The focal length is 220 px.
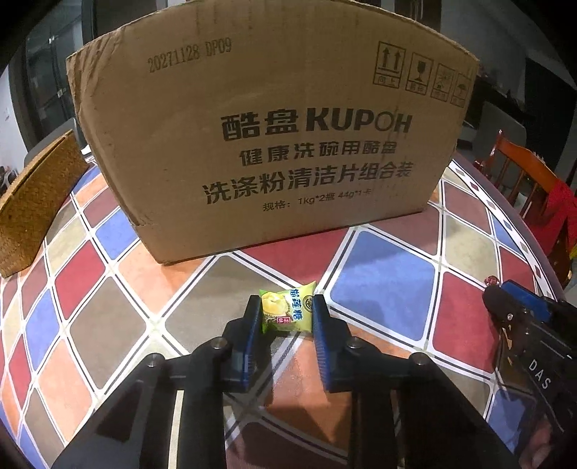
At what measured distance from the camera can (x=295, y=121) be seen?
0.090m

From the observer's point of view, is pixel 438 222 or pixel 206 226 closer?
pixel 206 226

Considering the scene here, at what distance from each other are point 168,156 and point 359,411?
0.397 feet

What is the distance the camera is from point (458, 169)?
0.804 ft

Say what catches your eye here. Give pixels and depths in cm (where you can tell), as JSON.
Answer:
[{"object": "woven basket", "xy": [32, 202]}, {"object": "cardboard box", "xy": [274, 137], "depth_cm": 9.4}, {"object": "green durian candy", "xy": [285, 312], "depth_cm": 11.4}, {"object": "chequered tablecloth", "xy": [382, 281], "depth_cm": 13.9}]

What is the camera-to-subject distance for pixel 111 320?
11.7 centimetres

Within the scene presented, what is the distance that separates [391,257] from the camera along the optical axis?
0.496ft

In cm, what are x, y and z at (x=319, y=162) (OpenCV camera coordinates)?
(1.8, -4.4, 11.1)

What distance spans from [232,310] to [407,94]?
0.160 m

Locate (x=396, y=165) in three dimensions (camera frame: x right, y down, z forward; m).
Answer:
(0.071, -0.052, 0.125)

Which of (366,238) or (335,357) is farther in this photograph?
(366,238)

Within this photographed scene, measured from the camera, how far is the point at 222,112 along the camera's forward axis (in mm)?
78

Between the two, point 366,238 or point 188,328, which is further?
point 366,238

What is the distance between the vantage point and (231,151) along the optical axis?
94 millimetres

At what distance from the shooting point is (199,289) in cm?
13.7

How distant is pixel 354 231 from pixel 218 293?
109 millimetres

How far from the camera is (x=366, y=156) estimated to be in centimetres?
11.5

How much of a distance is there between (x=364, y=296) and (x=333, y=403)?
6.9 cm
